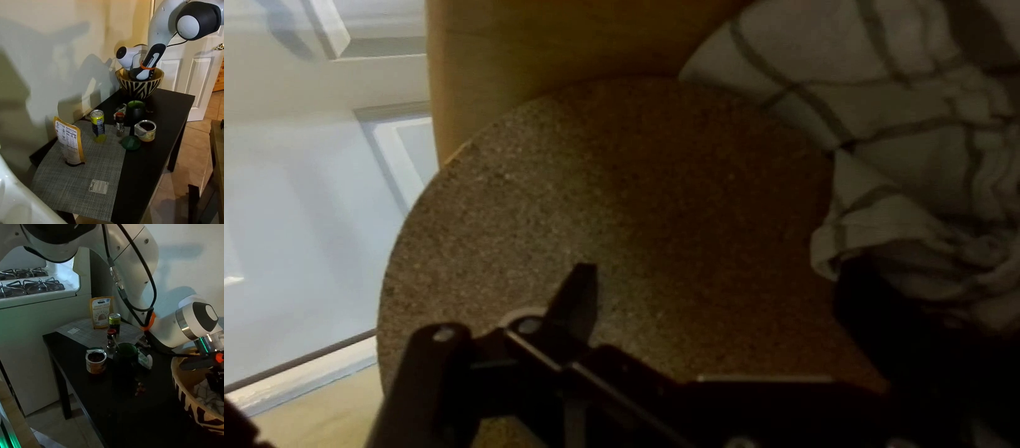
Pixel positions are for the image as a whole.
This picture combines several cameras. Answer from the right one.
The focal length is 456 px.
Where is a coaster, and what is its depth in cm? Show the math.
Location: (660, 224)
Edge pixels: (400, 234), (809, 234)
Size in the image = 809 - 400 = 409 px
Physical size ≈ 14.1 cm
Distance from the camera = focal length · physical size / size in the image = 456 · 14.1 / 409 = 15.7 cm
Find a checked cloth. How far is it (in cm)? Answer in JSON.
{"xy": [902, 106], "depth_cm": 13.3}
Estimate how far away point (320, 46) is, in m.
0.718
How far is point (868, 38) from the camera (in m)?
0.125
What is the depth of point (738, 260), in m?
0.156
